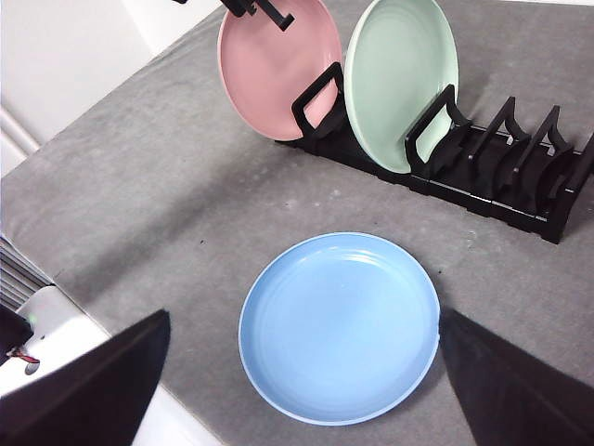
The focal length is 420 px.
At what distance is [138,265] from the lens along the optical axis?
55.5cm

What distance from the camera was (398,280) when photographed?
432mm

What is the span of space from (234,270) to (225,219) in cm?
8.7

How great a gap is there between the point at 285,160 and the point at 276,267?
19.6 cm

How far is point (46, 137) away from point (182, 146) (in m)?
1.050

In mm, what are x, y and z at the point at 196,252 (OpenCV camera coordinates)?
(-140, 40, 543)

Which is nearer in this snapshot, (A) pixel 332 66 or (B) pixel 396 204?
(B) pixel 396 204

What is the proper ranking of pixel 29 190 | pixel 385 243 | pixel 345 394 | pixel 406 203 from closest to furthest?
pixel 345 394, pixel 385 243, pixel 406 203, pixel 29 190

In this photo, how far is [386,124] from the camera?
1.591ft

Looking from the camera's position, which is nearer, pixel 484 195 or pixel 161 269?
pixel 484 195

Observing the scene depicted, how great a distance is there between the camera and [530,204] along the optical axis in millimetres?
431

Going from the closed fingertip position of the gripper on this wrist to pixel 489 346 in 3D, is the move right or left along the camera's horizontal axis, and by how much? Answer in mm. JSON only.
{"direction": "right", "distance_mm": 41}

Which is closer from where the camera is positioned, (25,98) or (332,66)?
(332,66)

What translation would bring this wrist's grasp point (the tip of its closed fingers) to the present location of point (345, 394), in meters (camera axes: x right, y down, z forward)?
(0.036, 0.126, 0.256)

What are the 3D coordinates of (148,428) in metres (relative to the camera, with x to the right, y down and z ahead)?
(-0.156, 0.207, 0.420)

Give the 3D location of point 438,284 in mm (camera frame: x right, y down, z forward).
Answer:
(137, 65, 429)

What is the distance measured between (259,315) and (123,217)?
30.0cm

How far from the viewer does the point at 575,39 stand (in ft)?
1.983

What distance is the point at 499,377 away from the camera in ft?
0.294

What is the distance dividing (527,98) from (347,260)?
1.097 ft

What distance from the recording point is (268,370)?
16.11 inches

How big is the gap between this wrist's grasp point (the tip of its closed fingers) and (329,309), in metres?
0.320

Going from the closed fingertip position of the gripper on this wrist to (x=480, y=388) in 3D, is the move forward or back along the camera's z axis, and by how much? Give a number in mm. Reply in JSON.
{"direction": "back", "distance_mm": 25}

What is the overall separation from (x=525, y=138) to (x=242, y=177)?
369 mm

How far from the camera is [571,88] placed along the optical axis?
1.797 feet

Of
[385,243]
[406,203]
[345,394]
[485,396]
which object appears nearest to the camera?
[485,396]

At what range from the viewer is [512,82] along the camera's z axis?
58.5 cm
